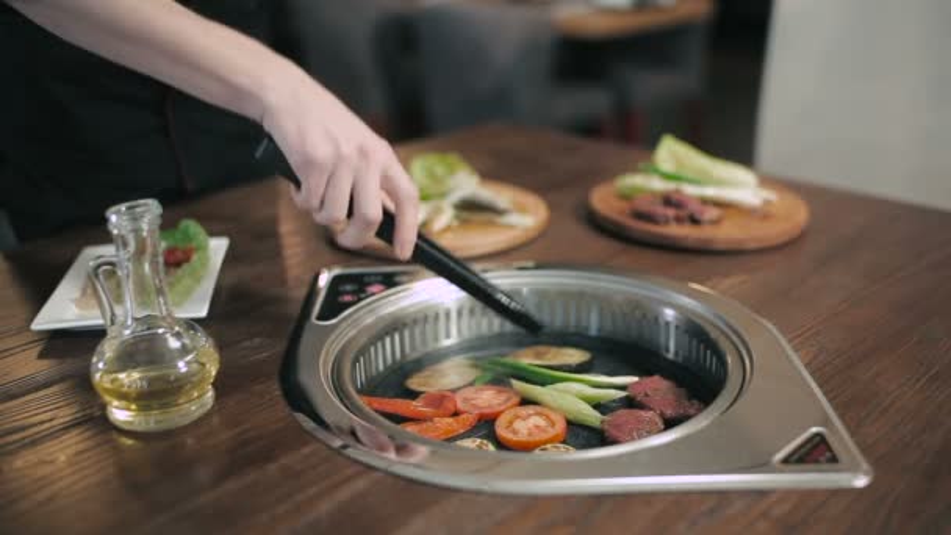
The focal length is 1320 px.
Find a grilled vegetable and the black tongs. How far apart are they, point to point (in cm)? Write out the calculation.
Grilled vegetable: pixel (552, 374), depth ≈ 106.7 cm
Black tongs: pixel (437, 258), depth ≈ 106.2 cm
Offset across the image ≈ 13.2 cm
Depth offset = 106.7 − 106.2 = 0.5 cm
Total distance = √(offset across the image² + depth offset²) = √(13.2² + 0.5²) = 13.2 cm
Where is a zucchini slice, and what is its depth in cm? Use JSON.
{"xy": [554, 357], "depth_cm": 112.3}
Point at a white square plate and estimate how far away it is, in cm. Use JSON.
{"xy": [93, 318], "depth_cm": 102.9}
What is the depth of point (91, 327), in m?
1.036
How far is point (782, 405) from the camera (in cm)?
92.2
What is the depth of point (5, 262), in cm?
118.0
